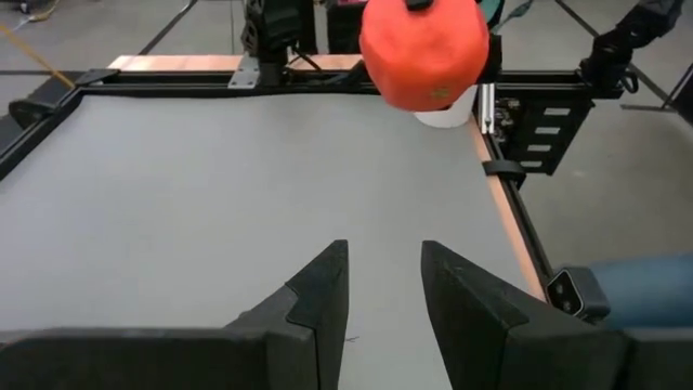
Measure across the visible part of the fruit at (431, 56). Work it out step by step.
Real size ≈ 6.7 cm
Endpoints: (362, 56), (487, 56)
Apparent size = 487 − 362 = 125 px
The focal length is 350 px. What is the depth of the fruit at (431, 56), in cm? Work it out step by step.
Depth = focal length × real size ÷ apparent size = 350 × 6.7 ÷ 125 = 18.8 cm
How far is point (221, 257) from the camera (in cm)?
40.7
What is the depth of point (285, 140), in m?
0.560
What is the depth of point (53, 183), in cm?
49.4
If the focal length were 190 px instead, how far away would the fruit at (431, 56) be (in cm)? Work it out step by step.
Depth = focal length × real size ÷ apparent size = 190 × 6.7 ÷ 125 = 10.2 cm
